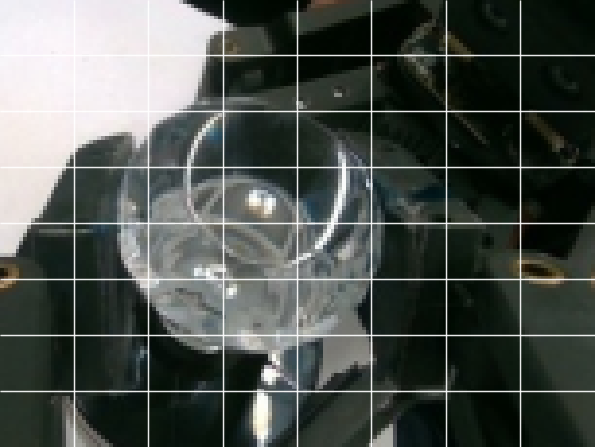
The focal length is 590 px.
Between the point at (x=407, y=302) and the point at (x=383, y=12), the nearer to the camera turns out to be the point at (x=407, y=302).
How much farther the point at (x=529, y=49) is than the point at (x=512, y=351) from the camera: 50mm.
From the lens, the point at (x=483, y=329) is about 79mm away.
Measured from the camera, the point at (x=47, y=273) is 75mm away.
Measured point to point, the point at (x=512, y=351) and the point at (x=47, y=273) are 59mm apart.
